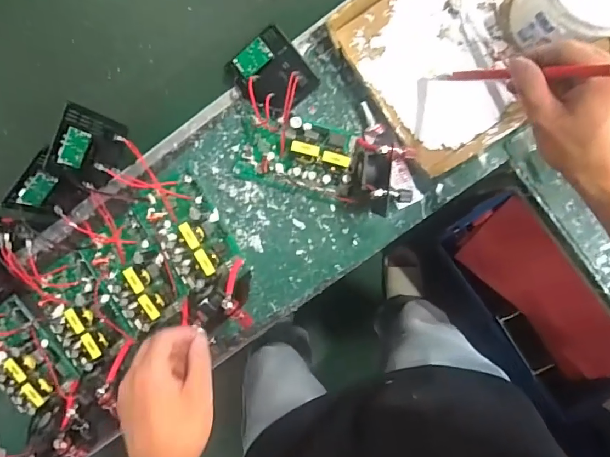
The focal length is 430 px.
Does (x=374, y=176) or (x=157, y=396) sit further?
(x=374, y=176)

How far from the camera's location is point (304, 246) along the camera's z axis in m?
0.578

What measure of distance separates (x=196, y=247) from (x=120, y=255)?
119 millimetres

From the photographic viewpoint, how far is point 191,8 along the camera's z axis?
22.49 inches

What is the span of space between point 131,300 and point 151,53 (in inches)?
12.98

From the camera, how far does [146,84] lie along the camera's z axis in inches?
22.85

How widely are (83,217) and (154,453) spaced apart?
1.195ft

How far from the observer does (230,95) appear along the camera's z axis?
57.3 cm

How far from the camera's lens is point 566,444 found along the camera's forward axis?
3.064 ft

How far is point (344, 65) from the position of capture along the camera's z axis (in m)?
0.561

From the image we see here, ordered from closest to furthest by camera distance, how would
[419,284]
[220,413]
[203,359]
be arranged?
[203,359], [220,413], [419,284]

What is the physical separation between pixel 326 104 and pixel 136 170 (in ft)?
0.896

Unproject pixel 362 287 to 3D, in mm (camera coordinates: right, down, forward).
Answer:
(181, 185, 1353)

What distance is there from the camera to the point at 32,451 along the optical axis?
21.26 inches

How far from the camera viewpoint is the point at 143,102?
1.905 ft

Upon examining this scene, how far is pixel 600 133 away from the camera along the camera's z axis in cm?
33.3

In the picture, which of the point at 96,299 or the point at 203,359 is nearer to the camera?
the point at 203,359

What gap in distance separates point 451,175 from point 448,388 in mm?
264

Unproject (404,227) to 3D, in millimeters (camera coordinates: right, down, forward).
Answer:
(131, -1, 569)

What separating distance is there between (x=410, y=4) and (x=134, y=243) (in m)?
0.479

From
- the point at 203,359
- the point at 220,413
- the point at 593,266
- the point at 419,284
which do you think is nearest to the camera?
the point at 203,359

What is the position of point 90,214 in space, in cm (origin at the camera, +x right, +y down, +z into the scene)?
(-29.4, -1.9, 59.2)

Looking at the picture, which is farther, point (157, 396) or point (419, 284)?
point (419, 284)
